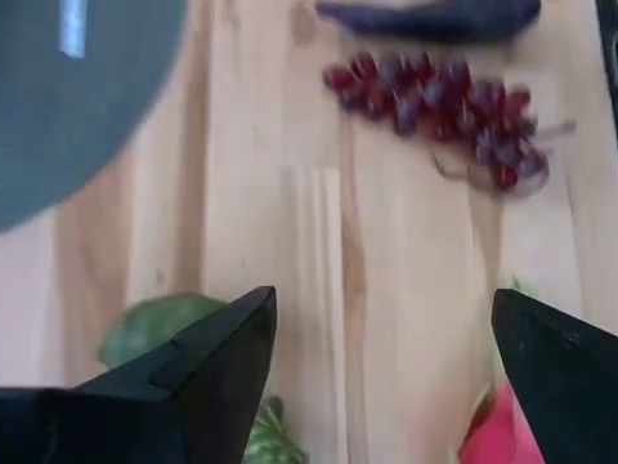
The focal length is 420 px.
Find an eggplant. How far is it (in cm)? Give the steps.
Position in the image: (446, 21)
Edges: (335, 21), (536, 21)
Size in pixels = 536 − 335 = 201 px
Real size ≈ 14.6 cm
Distance = focal length × real size ÷ size in pixels = 420 × 14.6 ÷ 201 = 30.5 cm
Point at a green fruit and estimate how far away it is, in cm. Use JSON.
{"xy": [160, 316], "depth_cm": 21.5}
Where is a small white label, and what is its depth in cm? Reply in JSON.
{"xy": [74, 36], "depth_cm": 26.7}
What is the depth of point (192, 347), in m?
0.07
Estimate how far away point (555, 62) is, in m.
0.33
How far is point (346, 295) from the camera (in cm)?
27.3
